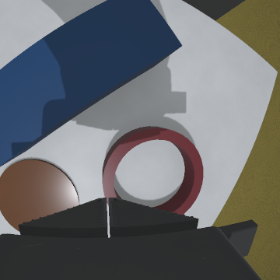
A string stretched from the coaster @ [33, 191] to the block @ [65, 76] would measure 12.9cm.
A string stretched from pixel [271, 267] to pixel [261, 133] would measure 106.7cm.
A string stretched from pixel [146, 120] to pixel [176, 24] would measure 10.6cm.
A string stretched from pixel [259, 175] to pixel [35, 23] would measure 113.7cm.
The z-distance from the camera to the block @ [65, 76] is 11.4cm.
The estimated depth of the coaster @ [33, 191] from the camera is 18.4cm.
